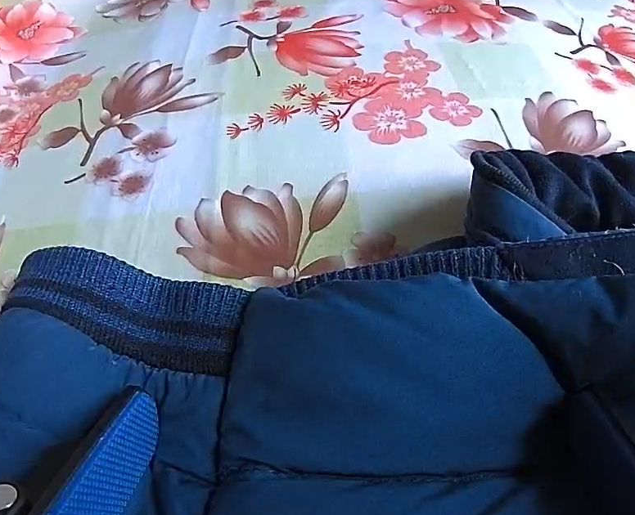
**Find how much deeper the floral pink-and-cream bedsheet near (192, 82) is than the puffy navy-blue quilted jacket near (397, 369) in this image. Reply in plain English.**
Looks like 5.4 in.

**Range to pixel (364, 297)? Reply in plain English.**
About 4.5 in.

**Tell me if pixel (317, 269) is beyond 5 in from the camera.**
yes

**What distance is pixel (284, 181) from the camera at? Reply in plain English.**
Around 7.8 in.

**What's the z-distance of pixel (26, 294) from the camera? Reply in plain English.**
The depth is 4.7 in.

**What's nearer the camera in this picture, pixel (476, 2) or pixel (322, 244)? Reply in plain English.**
The closer one is pixel (322, 244).

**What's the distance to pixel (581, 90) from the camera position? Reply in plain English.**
Approximately 9.1 in.

